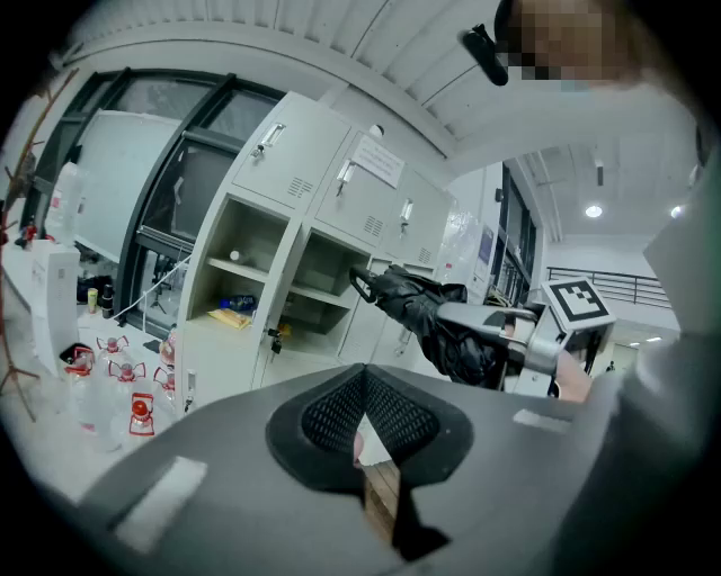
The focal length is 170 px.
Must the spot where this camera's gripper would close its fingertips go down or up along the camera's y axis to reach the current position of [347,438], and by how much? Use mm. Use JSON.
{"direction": "down", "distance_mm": 37}

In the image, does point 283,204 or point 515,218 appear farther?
point 515,218

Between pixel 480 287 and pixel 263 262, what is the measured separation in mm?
2132

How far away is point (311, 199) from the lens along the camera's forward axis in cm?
50.1

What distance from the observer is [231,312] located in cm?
55.8

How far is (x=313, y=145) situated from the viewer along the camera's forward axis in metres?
0.469

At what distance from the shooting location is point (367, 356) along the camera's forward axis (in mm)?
535

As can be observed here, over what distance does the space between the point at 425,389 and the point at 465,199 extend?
2008 millimetres

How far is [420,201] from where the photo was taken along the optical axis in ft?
2.263

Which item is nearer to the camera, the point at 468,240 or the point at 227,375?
the point at 227,375

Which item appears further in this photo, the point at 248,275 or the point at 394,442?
the point at 248,275

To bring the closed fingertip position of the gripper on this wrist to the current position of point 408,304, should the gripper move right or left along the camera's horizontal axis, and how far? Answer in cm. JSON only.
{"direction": "right", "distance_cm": 5.2}

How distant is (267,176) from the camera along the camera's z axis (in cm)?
42.9

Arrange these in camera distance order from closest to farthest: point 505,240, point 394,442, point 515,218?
point 394,442, point 505,240, point 515,218

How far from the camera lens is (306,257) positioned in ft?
2.946

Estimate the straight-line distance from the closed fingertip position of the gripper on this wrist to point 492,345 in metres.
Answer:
0.123

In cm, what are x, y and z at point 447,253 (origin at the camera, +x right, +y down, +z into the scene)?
(48.2, -18.4, 89.1)

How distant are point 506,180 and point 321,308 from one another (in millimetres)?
4367

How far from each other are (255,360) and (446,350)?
31.1 centimetres

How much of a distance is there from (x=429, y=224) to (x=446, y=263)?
0.799ft

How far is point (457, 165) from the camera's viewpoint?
1.289 metres

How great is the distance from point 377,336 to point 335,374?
1.497 ft

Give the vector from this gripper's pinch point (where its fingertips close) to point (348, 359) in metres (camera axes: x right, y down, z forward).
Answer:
(-0.057, 0.214, 0.480)

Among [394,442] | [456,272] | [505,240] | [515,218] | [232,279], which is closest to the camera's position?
[394,442]

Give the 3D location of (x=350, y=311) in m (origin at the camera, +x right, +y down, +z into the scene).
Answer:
(-0.045, 0.100, 0.673)

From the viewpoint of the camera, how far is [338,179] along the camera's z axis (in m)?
0.526

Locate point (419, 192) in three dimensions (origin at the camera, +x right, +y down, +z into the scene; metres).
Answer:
(0.256, -0.418, 0.682)
